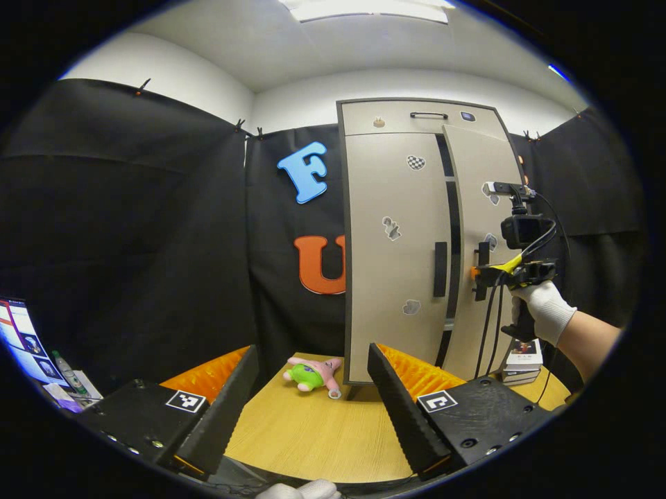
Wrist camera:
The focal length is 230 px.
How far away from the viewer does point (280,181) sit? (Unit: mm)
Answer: That's 1040 millimetres.
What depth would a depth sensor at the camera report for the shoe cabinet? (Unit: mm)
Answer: The camera is 476 millimetres from the shoe cabinet.
